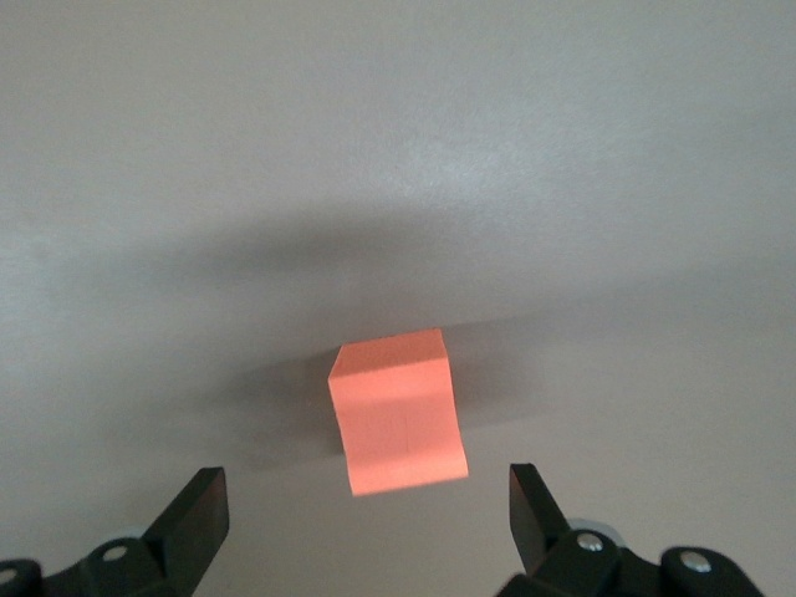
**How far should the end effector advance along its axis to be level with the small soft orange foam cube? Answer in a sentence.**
The remaining forward travel before the fingers are even with the small soft orange foam cube is 7.1 centimetres.

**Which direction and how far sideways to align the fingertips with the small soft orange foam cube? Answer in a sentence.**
The off-center distance of the small soft orange foam cube from the gripper centerline is 0.7 centimetres to the right.

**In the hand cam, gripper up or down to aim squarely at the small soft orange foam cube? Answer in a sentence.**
In the camera picture, the vertical way to aim at the small soft orange foam cube is up.

